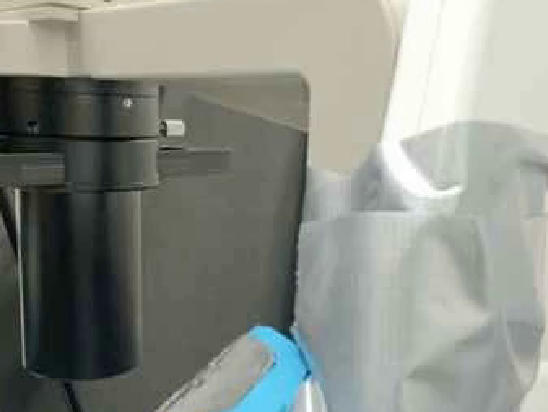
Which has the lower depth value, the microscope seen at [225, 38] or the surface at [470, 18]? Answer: surface at [470, 18]
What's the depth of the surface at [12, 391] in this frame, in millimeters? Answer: 898
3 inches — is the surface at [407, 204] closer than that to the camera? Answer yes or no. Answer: no
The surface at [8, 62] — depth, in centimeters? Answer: 24.3
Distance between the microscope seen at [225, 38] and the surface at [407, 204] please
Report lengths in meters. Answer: 0.075
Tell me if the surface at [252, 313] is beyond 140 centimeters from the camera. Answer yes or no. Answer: no
